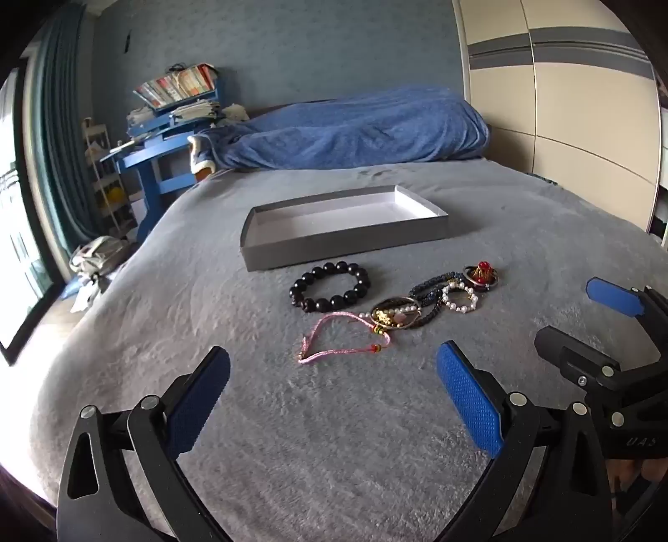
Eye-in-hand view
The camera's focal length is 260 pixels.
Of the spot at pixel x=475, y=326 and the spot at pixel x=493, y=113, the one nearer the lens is the spot at pixel x=475, y=326.
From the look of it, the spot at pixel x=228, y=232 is 45.8 cm from the camera.
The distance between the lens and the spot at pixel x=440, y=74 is 146.7 cm.
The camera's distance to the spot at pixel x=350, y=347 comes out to 21.2 cm.
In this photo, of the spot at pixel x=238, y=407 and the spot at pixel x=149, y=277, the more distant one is the spot at pixel x=149, y=277.
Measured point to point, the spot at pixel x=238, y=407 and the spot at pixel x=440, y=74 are 235.6 cm apart.
